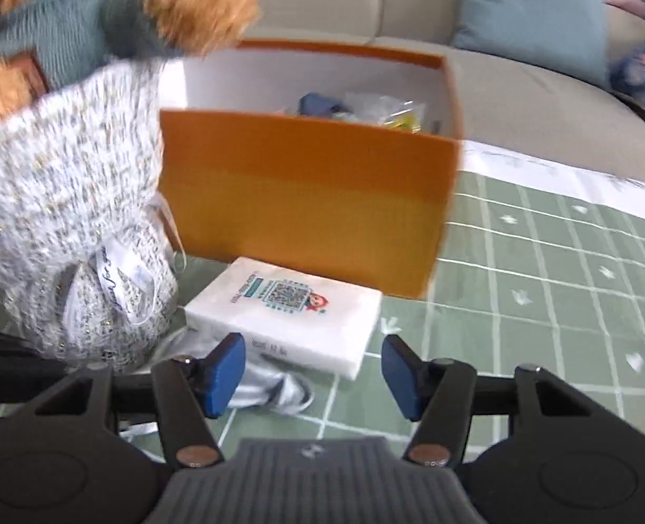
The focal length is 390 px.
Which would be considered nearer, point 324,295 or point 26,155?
point 26,155

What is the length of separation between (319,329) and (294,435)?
57 millimetres

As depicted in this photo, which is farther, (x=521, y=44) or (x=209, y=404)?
(x=521, y=44)

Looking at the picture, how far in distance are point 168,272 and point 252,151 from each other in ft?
0.29

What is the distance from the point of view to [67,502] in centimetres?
4.1

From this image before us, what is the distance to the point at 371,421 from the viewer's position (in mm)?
196

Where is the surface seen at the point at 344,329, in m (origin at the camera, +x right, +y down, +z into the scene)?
(0.011, 0.035, 0.201)

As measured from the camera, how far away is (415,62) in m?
0.34

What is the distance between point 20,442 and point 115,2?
5.90 inches

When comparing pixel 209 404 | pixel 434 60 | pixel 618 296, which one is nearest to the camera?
pixel 209 404

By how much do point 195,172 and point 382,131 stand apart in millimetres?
116

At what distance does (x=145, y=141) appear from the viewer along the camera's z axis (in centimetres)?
15.6

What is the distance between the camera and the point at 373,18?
0.97 metres

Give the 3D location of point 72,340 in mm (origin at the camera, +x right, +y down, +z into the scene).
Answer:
(-129, 42, 172)

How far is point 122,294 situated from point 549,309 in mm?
276

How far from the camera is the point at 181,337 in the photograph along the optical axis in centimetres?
21.3

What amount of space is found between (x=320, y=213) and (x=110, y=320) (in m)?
0.13

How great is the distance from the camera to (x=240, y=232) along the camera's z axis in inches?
9.98

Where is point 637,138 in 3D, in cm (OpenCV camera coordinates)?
(59.2, -22.3, 53.5)

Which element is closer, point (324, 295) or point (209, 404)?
point (209, 404)

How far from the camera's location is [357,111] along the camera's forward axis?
39.1 cm

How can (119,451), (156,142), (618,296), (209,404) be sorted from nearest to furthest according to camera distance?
(119,451) → (209,404) → (156,142) → (618,296)

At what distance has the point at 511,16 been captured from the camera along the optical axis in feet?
2.53
